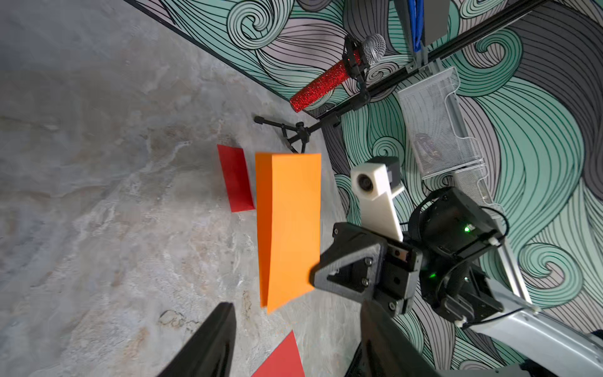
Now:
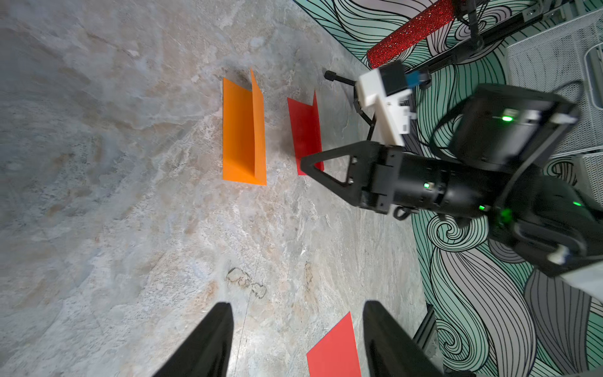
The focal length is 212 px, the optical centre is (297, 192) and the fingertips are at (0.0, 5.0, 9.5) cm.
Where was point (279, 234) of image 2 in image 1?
[213, 270]
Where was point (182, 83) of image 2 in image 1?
[105, 147]
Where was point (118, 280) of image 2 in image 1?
[36, 345]
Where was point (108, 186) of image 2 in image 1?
[23, 255]
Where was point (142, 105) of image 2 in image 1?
[62, 173]
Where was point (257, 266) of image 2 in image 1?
[191, 305]
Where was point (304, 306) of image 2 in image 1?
[243, 333]
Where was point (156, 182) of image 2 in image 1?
[79, 243]
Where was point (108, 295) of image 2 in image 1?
[25, 363]
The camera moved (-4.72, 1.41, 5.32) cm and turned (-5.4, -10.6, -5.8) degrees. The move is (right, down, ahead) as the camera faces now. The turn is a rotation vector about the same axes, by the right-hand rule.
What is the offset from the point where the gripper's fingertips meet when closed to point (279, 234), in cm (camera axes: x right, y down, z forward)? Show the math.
In image 1: (213, 270)
Lens distortion: small
Corrected for the turn = (213, 270) rotated by (5.4, 10.6, 5.8) degrees = (252, 238)
Shift in x = 252 - 279 = -27 px
Pixels from centre = 252 - 297 = -45 px
Depth = (focal length × move right - pixels from centre × move ahead) / shift = (212 × (-4.72) - (-45) × 5.32) / (-27) = (-1000.64 - (-239.4)) / (-27) = -761.24 / (-27) = 28.2 cm
Right of the camera ≈ -2.5 cm
Down from the camera ≈ 5.2 cm
Offset = (right, down, depth) - fingertips = (-2.5, 5.2, 28.2) - (0.0, 5.0, 9.5) = (-2.5, 0.2, 18.7) cm
If I closed now, would that point be between the fingertips? no
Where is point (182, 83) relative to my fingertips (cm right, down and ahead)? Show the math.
In image 1: (105, 147)
Lens distortion: small, but non-square pixels can throw off triangulation
Estimated depth ≈ 22.5 cm
Right of the camera ≈ -12.3 cm
Down from the camera ≈ -10.9 cm
Offset = (right, down, depth) - fingertips = (-12.3, -10.9, 22.5) - (0.0, 5.0, 9.5) = (-12.3, -15.9, 13.0) cm
If I closed now, would that point be between the fingertips? no
